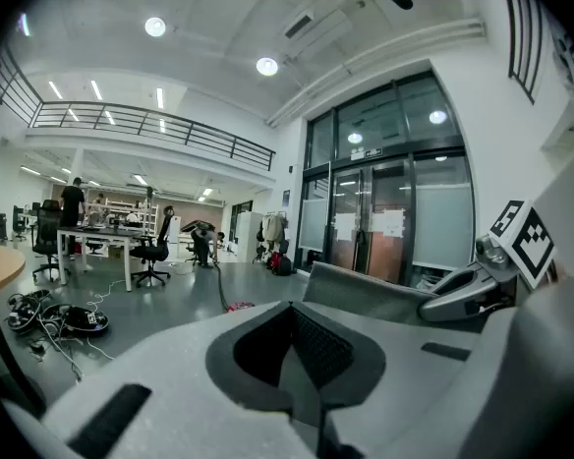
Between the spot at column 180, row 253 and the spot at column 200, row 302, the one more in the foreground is the spot at column 200, row 302.
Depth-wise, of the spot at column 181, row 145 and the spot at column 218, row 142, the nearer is the spot at column 181, row 145.
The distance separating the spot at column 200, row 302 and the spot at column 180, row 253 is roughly 15.0 feet.
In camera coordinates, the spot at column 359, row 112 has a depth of 9.3 feet.
